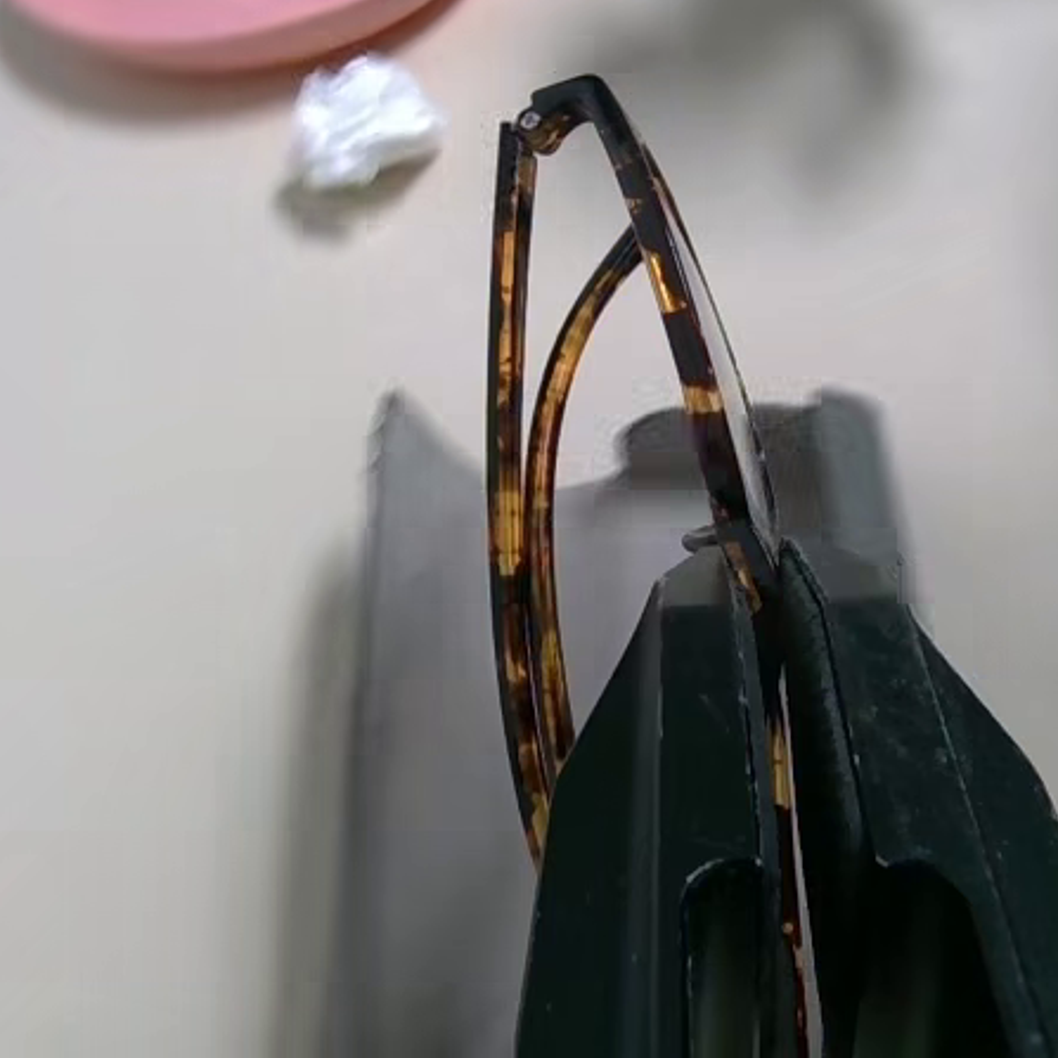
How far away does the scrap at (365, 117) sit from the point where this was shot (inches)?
approximately 10.9 inches

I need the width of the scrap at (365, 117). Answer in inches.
approximately 1.7 inches

